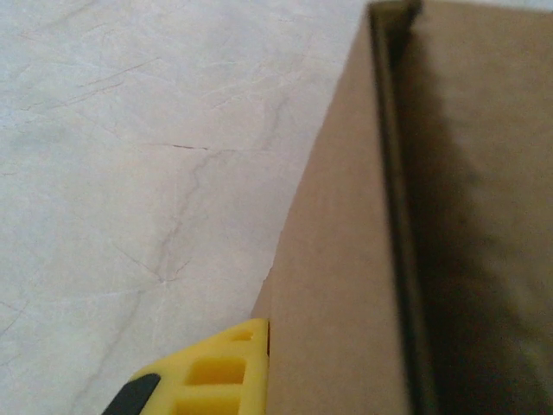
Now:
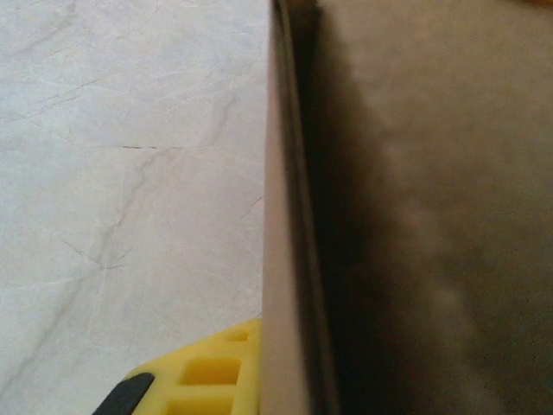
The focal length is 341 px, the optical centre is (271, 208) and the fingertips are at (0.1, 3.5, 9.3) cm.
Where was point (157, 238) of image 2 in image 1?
[215, 249]
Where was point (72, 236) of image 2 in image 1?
[127, 243]
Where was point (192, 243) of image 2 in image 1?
[250, 256]
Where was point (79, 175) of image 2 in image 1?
[130, 175]
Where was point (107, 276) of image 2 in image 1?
[167, 289]
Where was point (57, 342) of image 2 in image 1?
[122, 357]
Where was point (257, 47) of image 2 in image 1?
[306, 39]
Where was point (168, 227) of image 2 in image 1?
[226, 238]
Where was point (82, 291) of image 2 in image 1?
[143, 304]
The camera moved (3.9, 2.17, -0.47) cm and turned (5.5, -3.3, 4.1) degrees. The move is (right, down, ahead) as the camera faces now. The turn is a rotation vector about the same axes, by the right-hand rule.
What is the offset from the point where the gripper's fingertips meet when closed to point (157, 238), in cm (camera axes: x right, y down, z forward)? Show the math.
Same point in image 1: (215, 249)
Lens distortion: small
Without the rotation = (215, 249) rotated by (-5.5, 3.3, -4.1) degrees = (239, 286)
Parallax in x = 239 - 157 = 82 px
Pixels from centre = 239 - 271 = -32 px
Depth = (focal length * move right - pixels from centre * move ahead) / parallax = (341 * 3.9 - (-32) * (-0.47)) / 82 = (1329.9 - 15.04) / 82 = 1314.86 / 82 = 16.0 cm
Right of the camera = (x - centre x) * depth / focal length = (157 - 271) * 16.0 / 341 = -5.3 cm
Down from the camera = (y - centre y) * depth / focal length = (238 - 208) * 16.0 / 341 = 1.4 cm
From the fingertips = (right, down, depth) - fingertips = (-5.3, 1.4, 16.0) - (0.1, 3.5, 9.3) = (-5.4, -2.1, 6.7) cm
Between the fingers? no
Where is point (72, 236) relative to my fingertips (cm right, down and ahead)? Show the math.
Same point in image 1: (127, 243)
Lens distortion: small
Without the rotation = (127, 243) rotated by (-5.5, 3.3, -4.1) degrees = (152, 285)
Parallax in x = 152 - 72 = 80 px
Pixels from centre = 152 - 271 = -119 px
Depth = (focal length * move right - pixels from centre * move ahead) / parallax = (341 * 3.9 - (-119) * (-0.47)) / 80 = (1329.9 - 55.93) / 80 = 1273.97 / 80 = 15.9 cm
Right of the camera = (x - centre x) * depth / focal length = (72 - 271) * 15.9 / 341 = -9.3 cm
Down from the camera = (y - centre y) * depth / focal length = (236 - 208) * 15.9 / 341 = 1.3 cm
From the fingertips = (right, down, depth) - fingertips = (-9.3, 1.3, 15.9) - (0.1, 3.5, 9.3) = (-9.4, -2.2, 6.6) cm
Between the fingers? no
